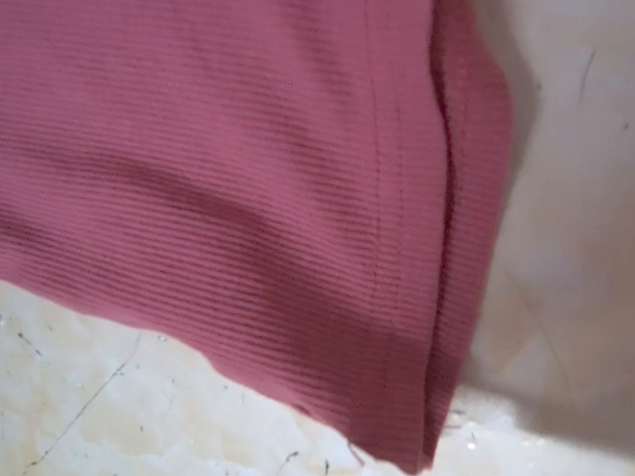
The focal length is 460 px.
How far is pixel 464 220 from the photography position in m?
0.09

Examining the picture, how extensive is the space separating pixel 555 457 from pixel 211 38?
120 mm

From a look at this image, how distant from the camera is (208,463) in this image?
0.490 ft

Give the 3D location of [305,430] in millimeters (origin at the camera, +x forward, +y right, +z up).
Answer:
(130, -3, -52)

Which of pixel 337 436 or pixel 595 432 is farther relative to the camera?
pixel 337 436

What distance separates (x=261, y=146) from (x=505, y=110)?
53 millimetres

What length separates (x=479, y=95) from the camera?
86 millimetres

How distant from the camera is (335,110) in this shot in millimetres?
101

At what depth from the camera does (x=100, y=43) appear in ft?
0.39

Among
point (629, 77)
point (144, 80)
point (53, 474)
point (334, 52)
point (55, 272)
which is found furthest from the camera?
point (53, 474)

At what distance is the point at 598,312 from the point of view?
88 millimetres

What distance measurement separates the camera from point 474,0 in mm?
86

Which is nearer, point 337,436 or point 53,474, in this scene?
point 337,436

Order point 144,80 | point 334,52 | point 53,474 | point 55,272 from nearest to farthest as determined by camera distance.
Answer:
point 334,52, point 144,80, point 55,272, point 53,474

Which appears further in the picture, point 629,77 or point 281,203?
point 281,203

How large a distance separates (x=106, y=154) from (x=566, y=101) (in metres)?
0.11

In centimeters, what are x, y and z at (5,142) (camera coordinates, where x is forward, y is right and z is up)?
(14.0, -7.8, 2.2)

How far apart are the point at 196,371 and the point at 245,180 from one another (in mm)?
59

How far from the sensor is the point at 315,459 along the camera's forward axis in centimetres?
13.1

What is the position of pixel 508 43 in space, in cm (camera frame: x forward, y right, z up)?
(8.5, 3.7, 3.5)

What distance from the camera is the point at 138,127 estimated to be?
0.404ft

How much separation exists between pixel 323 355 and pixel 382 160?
0.145ft

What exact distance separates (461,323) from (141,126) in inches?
3.47
